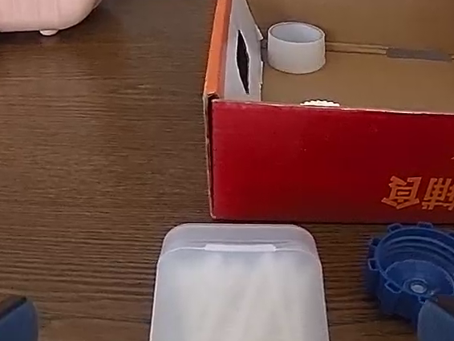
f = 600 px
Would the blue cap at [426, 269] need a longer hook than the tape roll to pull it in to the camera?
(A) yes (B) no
B
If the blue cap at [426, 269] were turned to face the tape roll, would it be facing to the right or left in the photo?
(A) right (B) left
B
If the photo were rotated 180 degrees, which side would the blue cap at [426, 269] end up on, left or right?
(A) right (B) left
B
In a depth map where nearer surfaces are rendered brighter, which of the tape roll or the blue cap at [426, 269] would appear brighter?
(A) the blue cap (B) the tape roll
A
